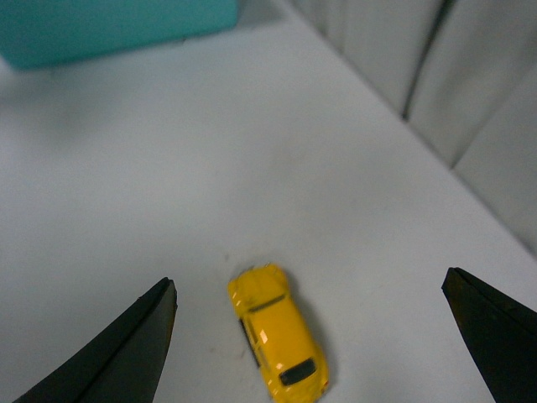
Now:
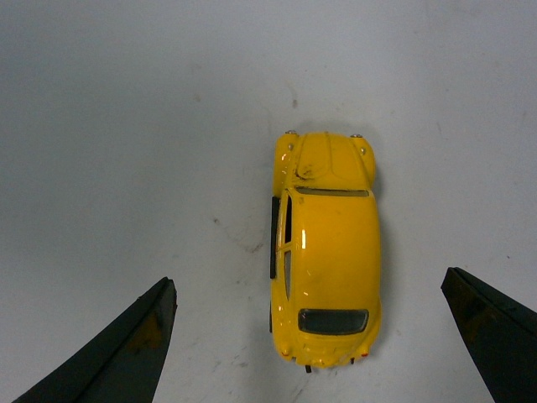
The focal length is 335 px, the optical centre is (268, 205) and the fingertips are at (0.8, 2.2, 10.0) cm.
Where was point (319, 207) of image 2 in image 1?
[264, 315]
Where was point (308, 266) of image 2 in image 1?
[272, 349]
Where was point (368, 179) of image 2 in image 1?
[283, 285]
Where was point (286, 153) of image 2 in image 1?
[235, 292]
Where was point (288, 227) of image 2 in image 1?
[253, 334]
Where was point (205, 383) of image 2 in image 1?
out of view
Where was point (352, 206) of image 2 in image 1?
[280, 306]
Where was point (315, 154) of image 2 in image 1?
[250, 286]
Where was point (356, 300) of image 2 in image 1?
[304, 353]
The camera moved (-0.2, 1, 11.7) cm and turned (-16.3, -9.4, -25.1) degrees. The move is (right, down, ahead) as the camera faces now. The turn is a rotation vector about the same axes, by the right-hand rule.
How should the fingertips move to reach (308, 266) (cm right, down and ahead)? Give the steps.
Match in image 1: (272, 349)
Lens distortion: small
Corrected for the turn = (272, 349) rotated by (16.3, 9.4, 25.1) degrees = (286, 249)
Shift in x = 286 − 308 = -22 px
Pixels from centre = 286 − 268 = 18 px
Depth = (focal length × move right − pixels from centre × move ahead) / shift = (335 × (-0.2) − 18 × 11.7) / (-22) = (-67 − 210.6) / (-22) = -277.6 / (-22) = 12.6 cm
Right of the camera = (x − centre x) × depth / focal length = (308 − 268) × 12.6 / 335 = 1.5 cm
Down from the camera = (y − centre y) × depth / focal length = (266 − 205) × 12.6 / 335 = 2.3 cm
From the fingertips = (right, down, depth) − fingertips = (1.5, 2.3, 12.6) − (0.8, 2.2, 10.0) = (0.7, 0.1, 2.6) cm
Between the fingers? no
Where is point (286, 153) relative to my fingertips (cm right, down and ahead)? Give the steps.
Match in image 1: (235, 292)
Lens distortion: small
Corrected for the turn = (235, 292) rotated by (16.3, 9.4, 25.1) degrees = (277, 188)
Shift in y = 188 − 153 = 35 px
Pixels from centre = 188 − 205 = -17 px
Depth = (focal length × move down − pixels from centre × move ahead) / shift = (335 × 1 − (-17) × 11.7) / 35 = (335 − (-198.9)) / 35 = 533.9 / 35 = 15.3 cm
Right of the camera = (x − centre x) × depth / focal length = (286 − 268) × 15.3 / 335 = 0.8 cm
Down from the camera = (y − centre y) × depth / focal length = (153 − 205) × 15.3 / 335 = -2.4 cm
From the fingertips = (right, down, depth) − fingertips = (0.8, -2.4, 15.3) − (0.8, 2.2, 10.0) = (0.0, -4.6, 5.3) cm
Between the fingers? no
